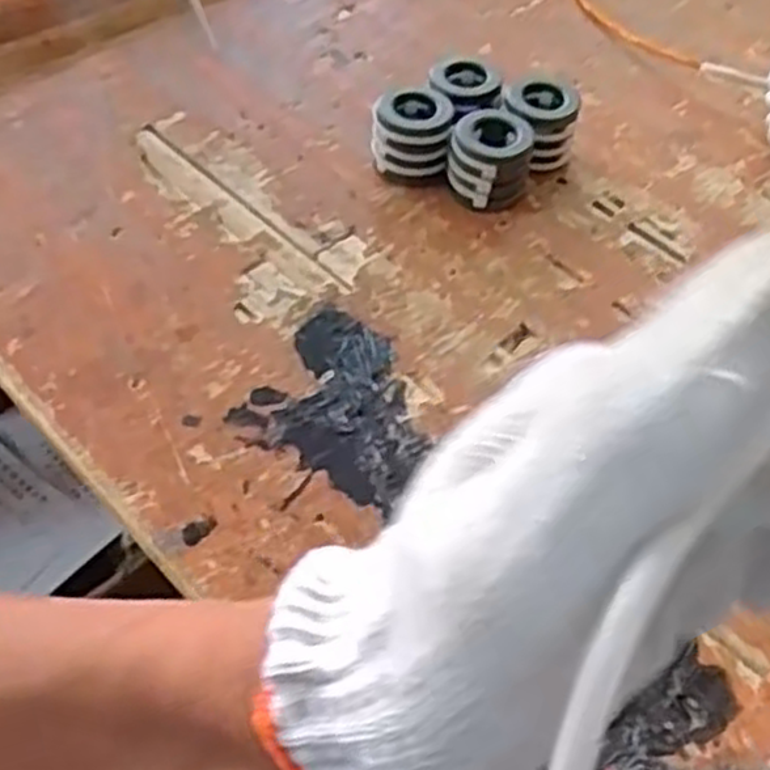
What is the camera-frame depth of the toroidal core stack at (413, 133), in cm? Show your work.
Opposite edges: (412, 87), (412, 181)
Physical span across the view ≈ 5.7 cm
Apparent span = 181 − 87 = 94 px
Focal length ≈ 960 px
Distance = focal length × physical span ÷ apparent span = 960 × 5.7 ÷ 94 = 58.2 cm
